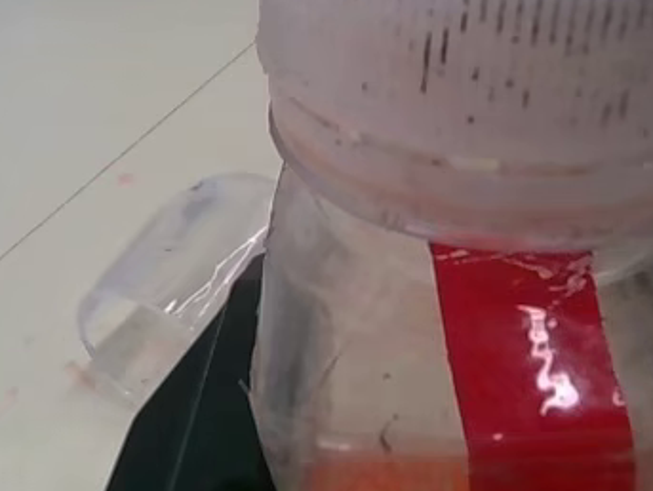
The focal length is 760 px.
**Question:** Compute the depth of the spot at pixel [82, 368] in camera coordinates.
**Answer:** Approximately 29.5 cm

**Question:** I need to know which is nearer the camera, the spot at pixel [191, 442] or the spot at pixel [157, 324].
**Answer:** The spot at pixel [191, 442]

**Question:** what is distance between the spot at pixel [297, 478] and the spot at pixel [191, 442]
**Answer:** Approximately 0.9 cm

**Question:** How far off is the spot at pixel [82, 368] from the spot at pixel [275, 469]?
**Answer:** Approximately 24.9 cm

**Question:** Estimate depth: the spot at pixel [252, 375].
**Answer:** Approximately 6.9 cm

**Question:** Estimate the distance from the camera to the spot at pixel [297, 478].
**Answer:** Approximately 6.3 cm

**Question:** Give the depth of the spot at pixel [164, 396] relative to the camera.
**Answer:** Approximately 7.0 cm

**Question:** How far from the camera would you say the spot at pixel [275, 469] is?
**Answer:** Approximately 6.3 cm

